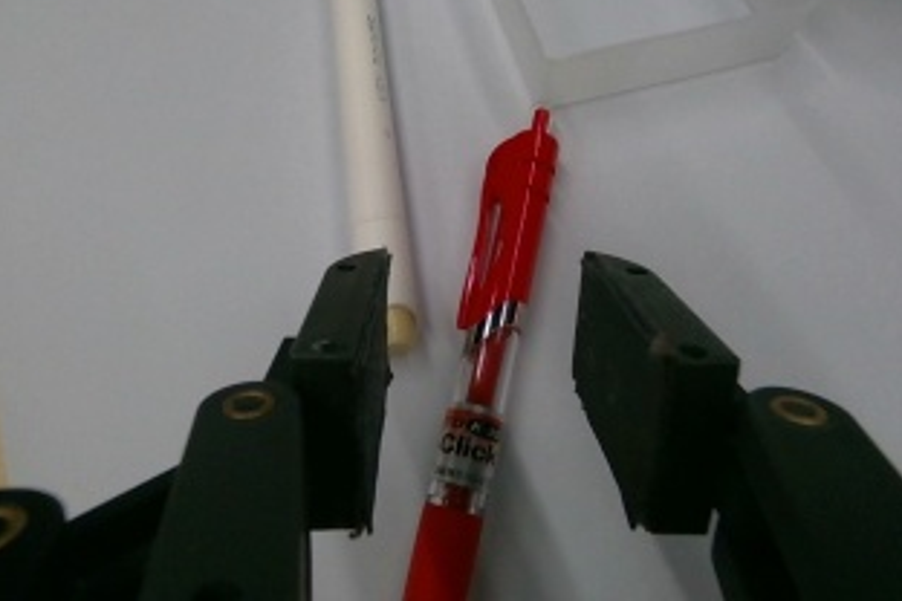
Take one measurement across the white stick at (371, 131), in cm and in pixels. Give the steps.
Real size ≈ 1.3 cm
Edge pixels: (342, 135), (394, 129)
Size in pixels = √((394 − 342)² + (135 − 129)²) = 52 px
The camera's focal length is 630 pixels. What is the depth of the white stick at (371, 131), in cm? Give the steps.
Distance from the camera = focal length × real size / size in pixels = 630 × 1.3 / 52 = 15.8 cm
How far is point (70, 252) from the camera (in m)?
0.15
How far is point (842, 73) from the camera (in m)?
0.16
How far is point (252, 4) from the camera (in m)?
0.18
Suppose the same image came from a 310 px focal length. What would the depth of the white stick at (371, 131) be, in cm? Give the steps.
Distance from the camera = focal length × real size / size in pixels = 310 × 1.3 / 52 = 7.8 cm
